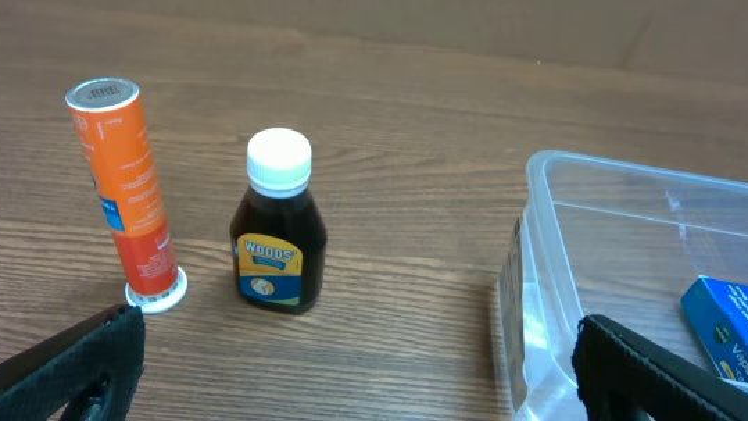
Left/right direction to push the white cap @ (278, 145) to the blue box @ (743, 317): right.
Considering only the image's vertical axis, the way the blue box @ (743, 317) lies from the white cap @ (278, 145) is down.
